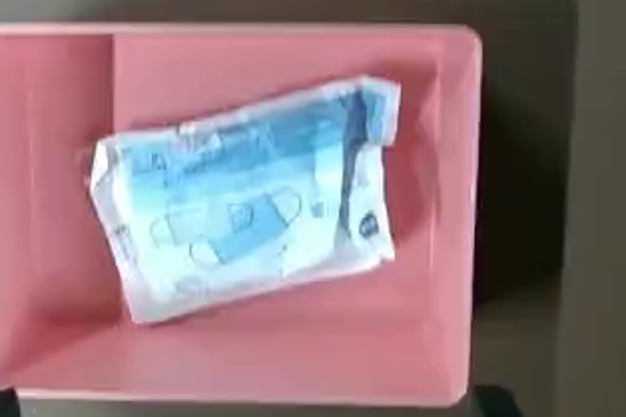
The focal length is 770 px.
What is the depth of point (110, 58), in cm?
56.8
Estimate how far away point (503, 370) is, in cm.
59.7
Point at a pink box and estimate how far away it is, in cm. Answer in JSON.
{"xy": [34, 244], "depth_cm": 58.2}
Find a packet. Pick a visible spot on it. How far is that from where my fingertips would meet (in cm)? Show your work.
Where the fingertips would meet: pixel (251, 395), depth ≈ 15.6 cm
Packet: pixel (242, 200), depth ≈ 55.5 cm
Forward = object depth − fingertip depth = 55.5 − 15.6 = 39.9 cm
Right of the fingertips ≈ -2.8 cm
Down from the fingertips ≈ -0.1 cm
Total distance = √(forward² + right² + down²) = √(39.9² + (-2.8)² + (-0.1)²) = 40.0 cm
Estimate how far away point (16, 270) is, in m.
0.553
